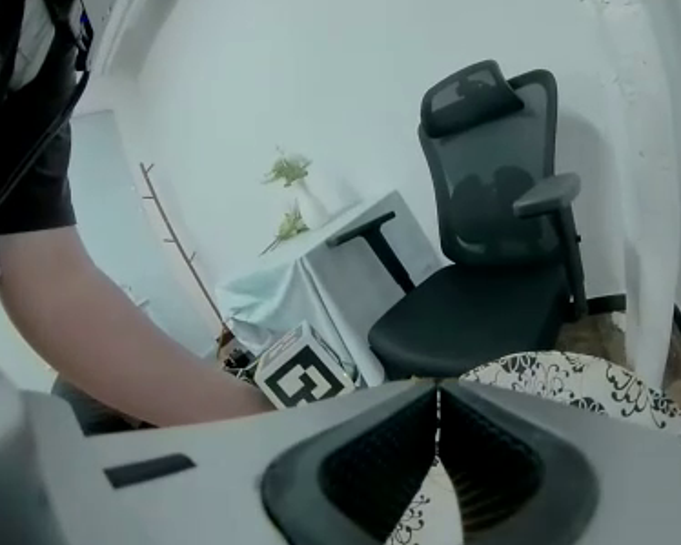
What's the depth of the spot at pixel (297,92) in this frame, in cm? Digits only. 123.2
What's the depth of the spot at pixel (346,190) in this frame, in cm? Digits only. 132.3
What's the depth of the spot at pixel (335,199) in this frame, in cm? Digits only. 139.0
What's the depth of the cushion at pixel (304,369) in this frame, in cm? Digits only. 24.7
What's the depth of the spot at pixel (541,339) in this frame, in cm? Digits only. 44.7
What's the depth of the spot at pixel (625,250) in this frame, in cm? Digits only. 49.7
